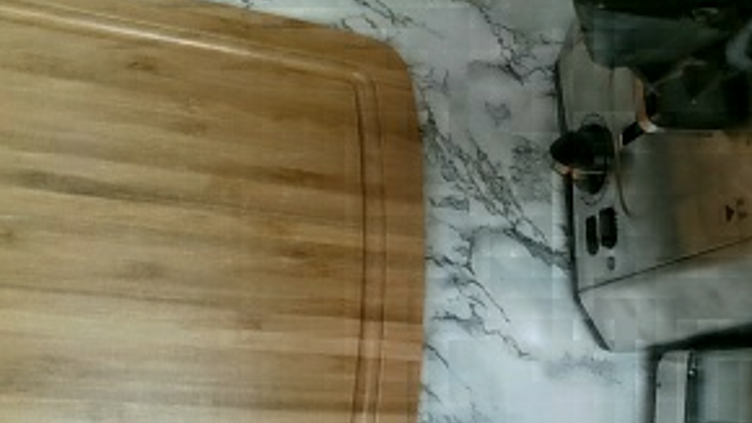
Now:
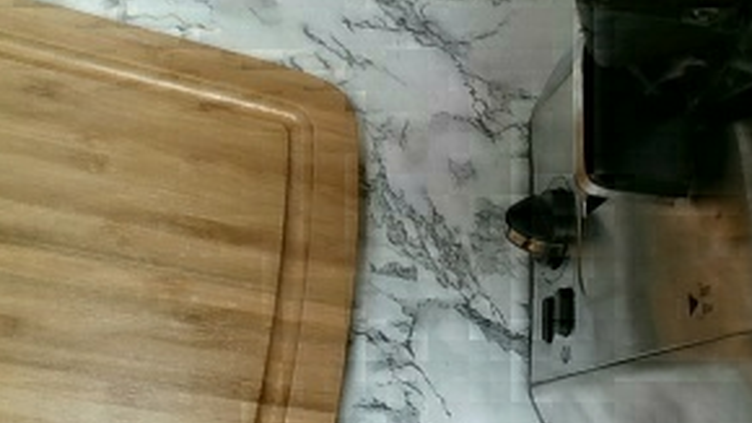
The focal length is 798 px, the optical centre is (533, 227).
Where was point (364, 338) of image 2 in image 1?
[432, 262]
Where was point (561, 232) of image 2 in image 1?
[600, 161]
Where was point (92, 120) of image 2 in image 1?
[189, 90]
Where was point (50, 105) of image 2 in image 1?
[152, 79]
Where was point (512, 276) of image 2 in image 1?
[548, 202]
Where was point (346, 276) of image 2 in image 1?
[417, 211]
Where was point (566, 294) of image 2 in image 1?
[607, 213]
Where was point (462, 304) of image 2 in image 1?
[510, 229]
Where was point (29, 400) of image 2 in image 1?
[175, 330]
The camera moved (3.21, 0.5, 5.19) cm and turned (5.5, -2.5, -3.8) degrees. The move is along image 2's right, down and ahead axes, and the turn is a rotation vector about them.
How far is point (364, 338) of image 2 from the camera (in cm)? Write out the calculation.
Match in image 1: (432, 262)
Lens distortion: small
Corrected for the turn = (432, 262) rotated by (-5.5, 2.5, 3.8) degrees = (462, 333)
Parallax in x = 462 - 364 = 98 px
Pixels from centre = 462 - 533 = -71 px
Depth = (focal length * move right - pixels from centre * move ahead) / parallax = (798 * 3.21 - (-71) * 5.19) / 98 = (2561.58 - (-368.49)) / 98 = 2930.07 / 98 = 29.9 cm
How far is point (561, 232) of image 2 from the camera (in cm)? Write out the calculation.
Match in image 1: (600, 161)
Lens distortion: small
Corrected for the turn = (600, 161) rotated by (-5.5, 2.5, 3.8) degrees = (637, 243)
Parallax in x = 637 - 561 = 76 px
Pixels from centre = 637 - 533 = 104 px
Depth = (focal length * move right - pixels from centre * move ahead) / parallax = (798 * 3.21 - 104 * 5.19) / 76 = (2561.58 - 539.76) / 76 = 2021.82 / 76 = 26.6 cm
